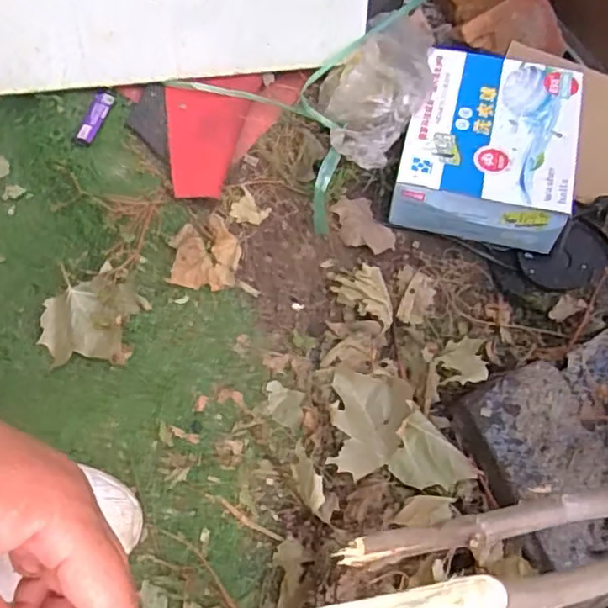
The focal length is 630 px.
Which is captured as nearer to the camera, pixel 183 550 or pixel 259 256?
pixel 183 550

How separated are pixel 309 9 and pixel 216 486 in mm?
587

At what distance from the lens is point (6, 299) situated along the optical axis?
0.73 metres

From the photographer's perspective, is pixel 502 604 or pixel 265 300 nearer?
pixel 502 604

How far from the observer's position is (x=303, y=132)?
81.8 centimetres

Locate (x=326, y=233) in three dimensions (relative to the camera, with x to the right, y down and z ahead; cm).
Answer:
(2.8, -8.7, 78.0)

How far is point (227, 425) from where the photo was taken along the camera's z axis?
2.212 ft

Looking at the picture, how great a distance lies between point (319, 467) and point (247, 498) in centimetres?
8.2

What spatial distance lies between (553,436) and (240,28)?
0.60 meters

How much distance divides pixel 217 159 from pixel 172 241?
0.380ft

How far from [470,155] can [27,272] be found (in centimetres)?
53.7

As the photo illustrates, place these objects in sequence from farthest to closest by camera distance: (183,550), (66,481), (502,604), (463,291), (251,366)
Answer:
(463,291), (251,366), (183,550), (502,604), (66,481)

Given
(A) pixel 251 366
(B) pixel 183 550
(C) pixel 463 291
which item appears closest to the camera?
(B) pixel 183 550

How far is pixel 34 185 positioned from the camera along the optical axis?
77.8 cm

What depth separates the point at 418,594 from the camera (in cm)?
39.6

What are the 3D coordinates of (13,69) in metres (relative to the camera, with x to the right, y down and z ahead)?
(-0.340, -0.275, 0.740)

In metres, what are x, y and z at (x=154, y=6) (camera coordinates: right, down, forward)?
(-0.175, -0.348, 0.742)

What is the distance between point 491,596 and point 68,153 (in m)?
0.65

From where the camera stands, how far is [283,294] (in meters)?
0.74

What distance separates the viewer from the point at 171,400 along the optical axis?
679 millimetres

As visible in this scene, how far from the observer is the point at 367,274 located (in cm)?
75.8

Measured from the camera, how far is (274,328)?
72.5cm

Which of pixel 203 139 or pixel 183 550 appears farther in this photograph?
pixel 203 139
